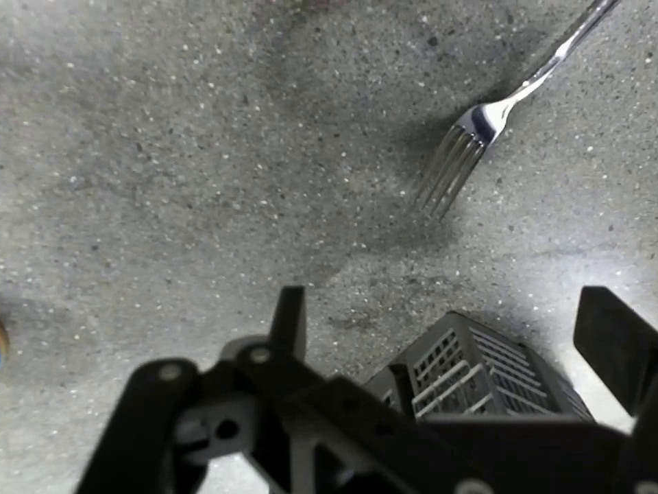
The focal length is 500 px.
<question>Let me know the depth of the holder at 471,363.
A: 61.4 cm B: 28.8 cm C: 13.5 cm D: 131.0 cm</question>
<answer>B</answer>
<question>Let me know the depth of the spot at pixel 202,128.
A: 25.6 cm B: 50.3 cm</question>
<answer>A</answer>
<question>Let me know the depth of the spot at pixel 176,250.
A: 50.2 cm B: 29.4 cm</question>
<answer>B</answer>
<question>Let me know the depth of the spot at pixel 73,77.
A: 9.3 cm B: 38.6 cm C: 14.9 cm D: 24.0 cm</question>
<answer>D</answer>
